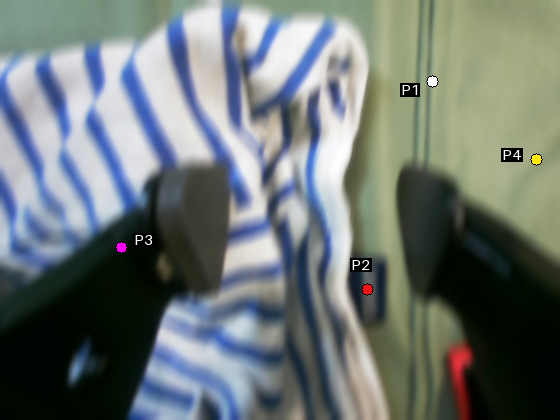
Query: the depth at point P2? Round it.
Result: Approximately 15 centimetres.
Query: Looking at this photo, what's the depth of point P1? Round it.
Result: Approximately 16 centimetres.
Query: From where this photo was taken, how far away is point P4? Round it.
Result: Estimated at 15 centimetres.
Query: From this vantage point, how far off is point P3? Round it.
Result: Its depth is about 7 centimetres.
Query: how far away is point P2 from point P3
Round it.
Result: They're about 11 centimetres apart.
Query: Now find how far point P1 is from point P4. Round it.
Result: I'd say 7 centimetres.
